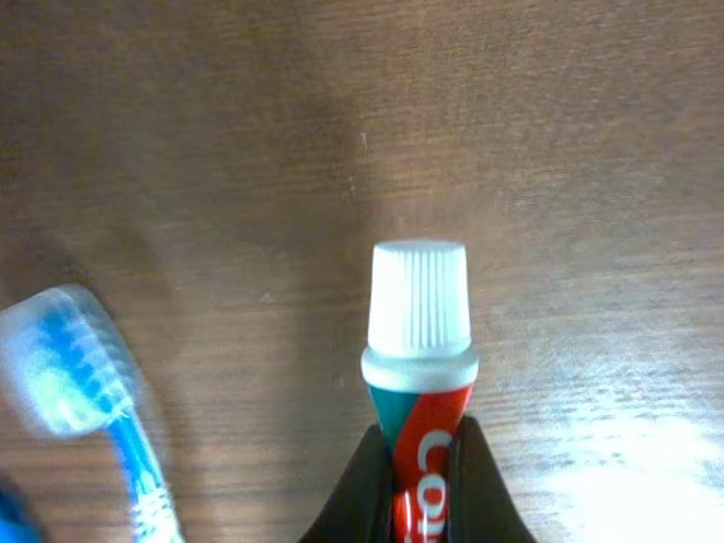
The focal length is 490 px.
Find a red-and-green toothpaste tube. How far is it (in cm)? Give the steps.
Position in the image: (420, 361)
Endpoints: (370, 391), (469, 391)
Size in pixels = 469 - 370 = 99 px
Real size ~ 1.6 cm
Depth = focal length * real size / size in pixels = 490 * 1.6 / 99 = 7.9 cm
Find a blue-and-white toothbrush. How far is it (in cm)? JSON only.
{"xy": [67, 371], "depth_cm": 12.0}
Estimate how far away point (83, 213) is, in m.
0.128
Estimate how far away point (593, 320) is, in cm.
12.9
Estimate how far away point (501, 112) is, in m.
0.118
